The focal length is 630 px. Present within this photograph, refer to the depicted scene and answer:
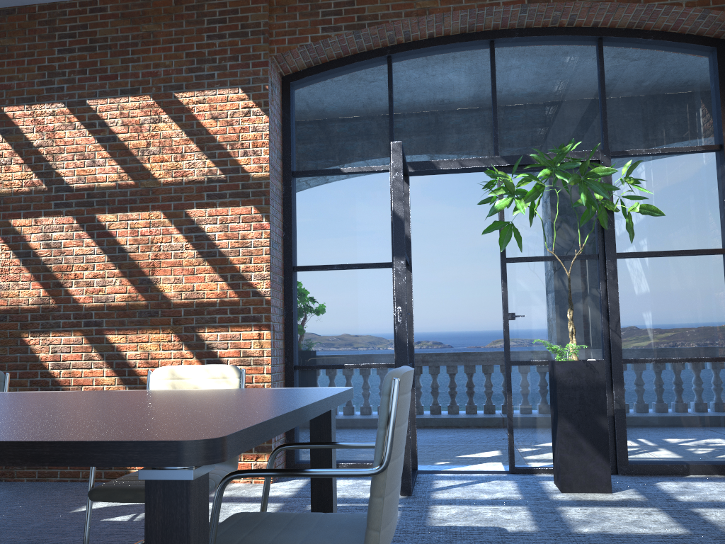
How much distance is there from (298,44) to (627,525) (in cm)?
414

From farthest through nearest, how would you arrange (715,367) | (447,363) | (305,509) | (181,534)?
(447,363) → (715,367) → (305,509) → (181,534)

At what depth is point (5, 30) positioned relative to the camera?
539cm

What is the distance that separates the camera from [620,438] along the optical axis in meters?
4.79

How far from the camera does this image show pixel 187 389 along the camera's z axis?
3.09 metres

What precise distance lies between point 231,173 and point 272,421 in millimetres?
3725

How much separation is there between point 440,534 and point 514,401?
1.90 meters

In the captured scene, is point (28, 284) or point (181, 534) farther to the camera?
point (28, 284)

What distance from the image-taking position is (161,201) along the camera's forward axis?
505cm

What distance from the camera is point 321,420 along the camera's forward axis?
111 inches

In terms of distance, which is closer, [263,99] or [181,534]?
[181,534]

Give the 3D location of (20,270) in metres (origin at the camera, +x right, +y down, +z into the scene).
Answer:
(-2.82, -0.22, 5.18)

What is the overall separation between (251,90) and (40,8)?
2.06 meters

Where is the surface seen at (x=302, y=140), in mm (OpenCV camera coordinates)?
(-518, -1354, 5431)

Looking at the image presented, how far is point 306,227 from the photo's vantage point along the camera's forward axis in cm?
536

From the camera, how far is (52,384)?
16.6ft

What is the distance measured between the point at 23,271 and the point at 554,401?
170 inches

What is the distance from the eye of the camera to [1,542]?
3.37m

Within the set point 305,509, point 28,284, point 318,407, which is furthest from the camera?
point 28,284

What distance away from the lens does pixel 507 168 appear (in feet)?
16.8

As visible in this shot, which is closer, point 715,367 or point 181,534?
point 181,534

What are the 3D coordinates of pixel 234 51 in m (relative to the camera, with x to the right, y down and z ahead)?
(-1.03, -1.99, 5.07)

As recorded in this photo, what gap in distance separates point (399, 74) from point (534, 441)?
3240 millimetres
